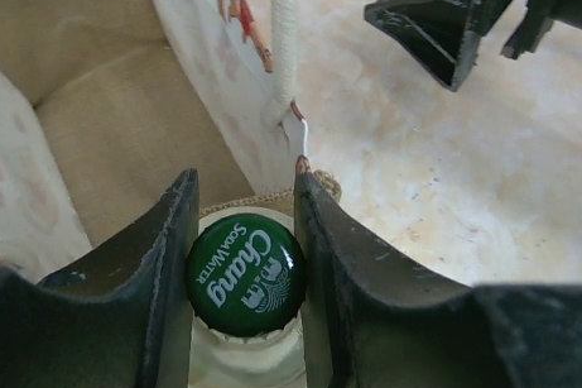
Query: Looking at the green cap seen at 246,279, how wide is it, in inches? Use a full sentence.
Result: The green cap seen at 246,279 is roughly 1.1 inches across.
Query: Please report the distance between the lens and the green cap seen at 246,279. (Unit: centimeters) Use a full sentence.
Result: The camera is separated from the green cap seen at 246,279 by 10.7 centimeters.
